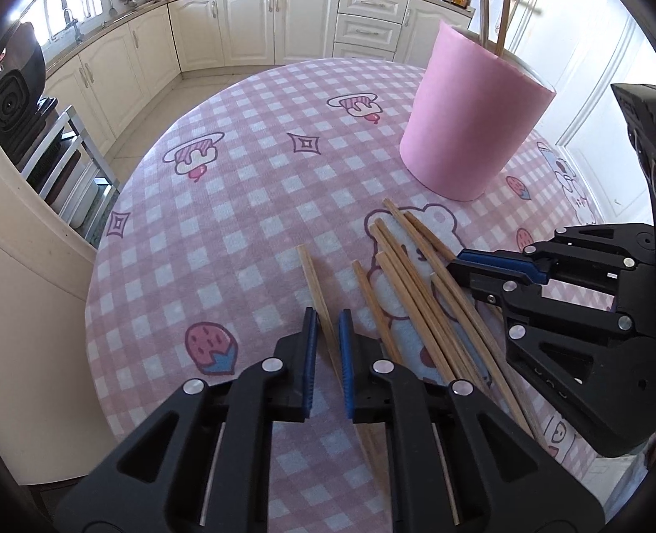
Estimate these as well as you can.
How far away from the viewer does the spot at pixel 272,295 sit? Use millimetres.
Approx. 130 millimetres.
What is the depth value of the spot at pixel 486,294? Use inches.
Approx. 4.5 inches.
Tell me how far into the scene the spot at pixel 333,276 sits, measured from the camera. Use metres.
Approx. 0.137 metres.
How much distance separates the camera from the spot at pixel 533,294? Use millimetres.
Approx. 86 millimetres.
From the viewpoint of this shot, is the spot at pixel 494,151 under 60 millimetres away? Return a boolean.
False
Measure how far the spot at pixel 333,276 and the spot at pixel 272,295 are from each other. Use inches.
Approx. 1.3 inches.
